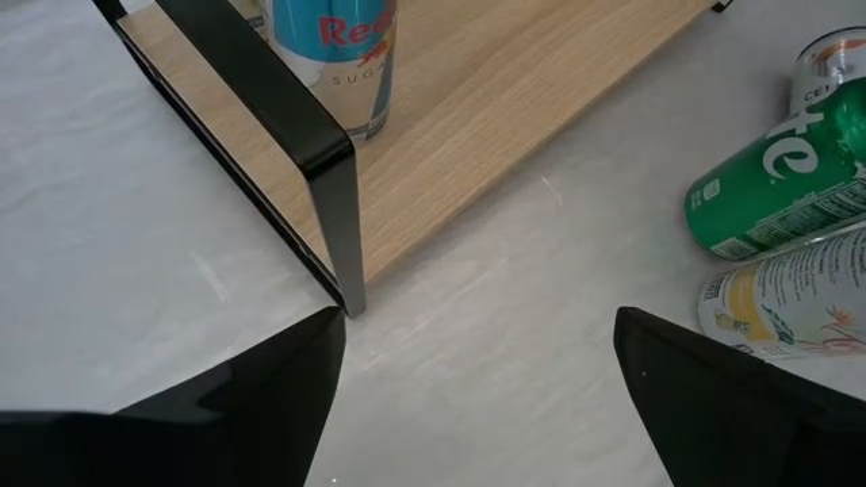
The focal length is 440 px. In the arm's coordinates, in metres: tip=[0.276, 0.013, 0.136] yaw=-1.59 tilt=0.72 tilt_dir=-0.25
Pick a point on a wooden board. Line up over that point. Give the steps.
Wooden board: at (509, 62)
Where the gripper would land: (406, 368)
Offset right in the picture ≈ 0.051 m
Offset up in the picture ≈ 0.171 m
Picture right, in the arm's axes = (cos(yaw), sin(yaw)) = (cos(-1.59), sin(-1.59)) = (-0.019, -1.000)
Picture up, in the arm's axes = (-sin(yaw), cos(yaw)) = (1.000, -0.019)
Move = offset right · picture right + offset up · picture up = 0.051 · (-0.019, -1.000) + 0.171 · (1.000, -0.019) = (0.170, -0.054) m
New position = tip + move = (0.276, 0.013) + (0.170, -0.054) = (0.446, -0.041) m
Distance to move = √(0.170² + (-0.054)²) = 0.178 m
Already lined up (within 0.02 m)? 0.178 ≥ 0.02, so no
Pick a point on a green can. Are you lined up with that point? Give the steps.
Green can: at (780, 195)
Where the gripper would land: (406, 368)
Offset right in the picture ≈ 0.183 m
Offset up in the picture ≈ 0.084 m
Picture right, in the arm's axes = (cos(yaw), sin(yaw)) = (cos(-1.59), sin(-1.59)) = (-0.019, -1.000)
Picture up, in the arm's axes = (-sin(yaw), cos(yaw)) = (1.000, -0.019)
Move = offset right · picture right + offset up · picture up = 0.183 · (-0.019, -1.000) + 0.084 · (1.000, -0.019) = (0.081, -0.185) m
New position = tip + move = (0.276, 0.013) + (0.081, -0.185) = (0.357, -0.172) m
Distance to move = √(0.081² + (-0.185)²) = 0.202 m
Lined up (within 0.02 m)? 0.202 ≥ 0.02, so no
